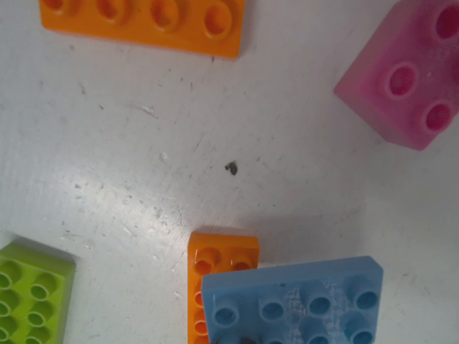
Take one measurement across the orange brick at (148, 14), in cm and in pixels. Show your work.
Real size ~ 6.5 cm
Opposite edges: (40, 14), (243, 14)
Size in pixels = 243 - 40 = 203 px
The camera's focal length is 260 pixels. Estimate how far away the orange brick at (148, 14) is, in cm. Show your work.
Distance from the camera = focal length * real size / size in pixels = 260 * 6.5 / 203 = 8.3 cm
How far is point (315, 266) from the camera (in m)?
0.10
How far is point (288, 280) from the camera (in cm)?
9.5
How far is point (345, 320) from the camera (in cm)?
10.1
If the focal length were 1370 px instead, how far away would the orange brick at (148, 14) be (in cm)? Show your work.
Distance from the camera = focal length * real size / size in pixels = 1370 * 6.5 / 203 = 43.9 cm
